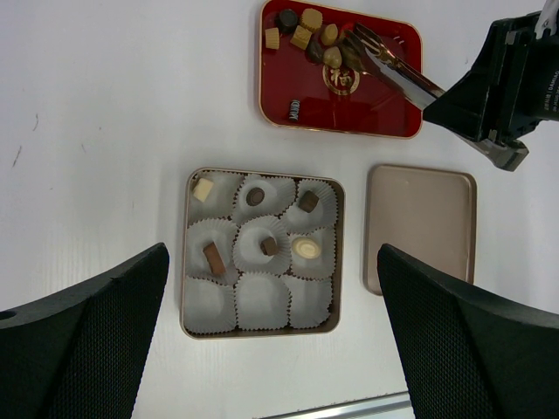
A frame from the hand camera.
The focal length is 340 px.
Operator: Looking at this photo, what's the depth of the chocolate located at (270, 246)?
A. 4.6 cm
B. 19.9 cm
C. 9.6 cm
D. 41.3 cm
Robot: D
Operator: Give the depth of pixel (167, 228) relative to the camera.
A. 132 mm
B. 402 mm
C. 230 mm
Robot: B
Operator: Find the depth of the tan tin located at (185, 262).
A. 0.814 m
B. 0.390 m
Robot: B
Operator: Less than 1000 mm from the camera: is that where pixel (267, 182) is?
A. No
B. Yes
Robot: B
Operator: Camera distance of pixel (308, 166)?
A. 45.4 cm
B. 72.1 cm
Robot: A
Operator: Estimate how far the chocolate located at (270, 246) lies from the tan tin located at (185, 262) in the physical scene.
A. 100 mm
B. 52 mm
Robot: A
